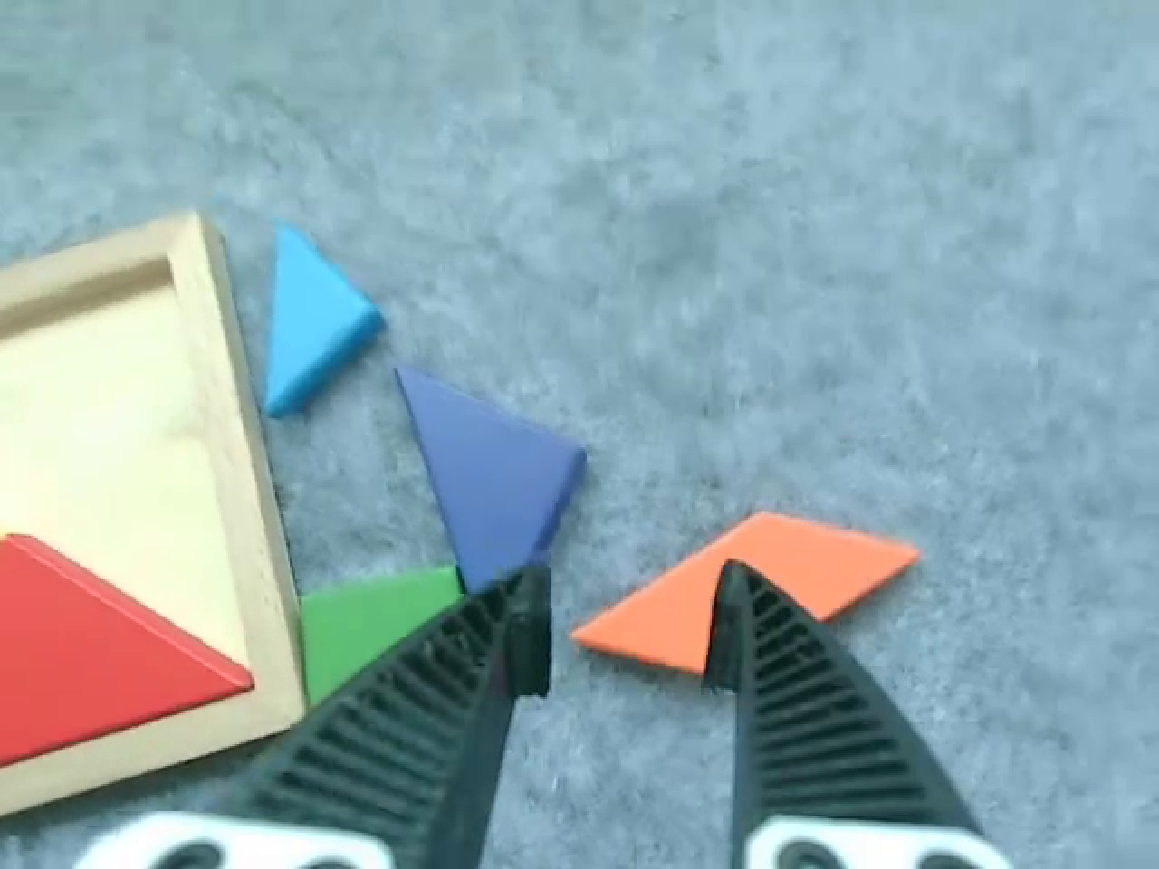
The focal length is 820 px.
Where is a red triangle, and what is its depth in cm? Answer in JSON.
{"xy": [95, 665], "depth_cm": 18.0}
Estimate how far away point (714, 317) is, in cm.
20.0
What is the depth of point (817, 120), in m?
0.209
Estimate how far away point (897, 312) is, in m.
0.198
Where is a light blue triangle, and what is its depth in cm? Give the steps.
Position in the image: (323, 321)
Edges: (272, 321), (382, 328)
Size in the image = √((382 - 272)² + (328 - 321)²) = 110 px
Actual size ≈ 2.6 cm
Distance from the camera = focal length · actual size / size in the image = 820 · 2.6 / 110 = 19.4 cm
